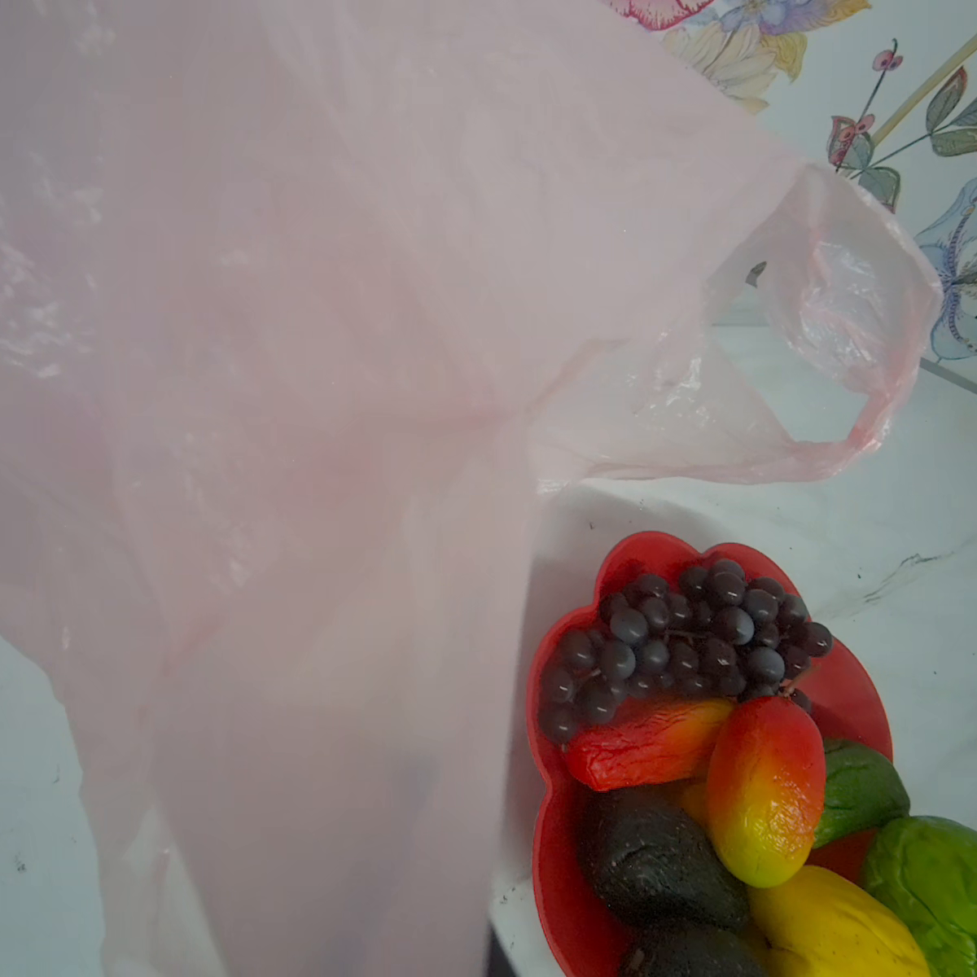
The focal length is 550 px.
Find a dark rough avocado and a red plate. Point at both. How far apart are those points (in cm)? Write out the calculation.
Dark rough avocado: at (658, 877), depth ≈ 24.4 cm
Red plate: at (588, 938), depth ≈ 23.9 cm
Difference in the image plane ≈ 3.9 cm
Depth difference = 24.4 - 23.9 = 0.5 cm
Straight-line distance = sqrt(difference in the image plane^2 + depth difference^2) = sqrt(3.9^2 + 0.5^2) = 3.9 cm
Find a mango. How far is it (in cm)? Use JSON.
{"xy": [767, 761], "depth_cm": 24.8}
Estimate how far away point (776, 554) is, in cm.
41.2
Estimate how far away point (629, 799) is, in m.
0.264
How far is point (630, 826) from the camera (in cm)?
25.4
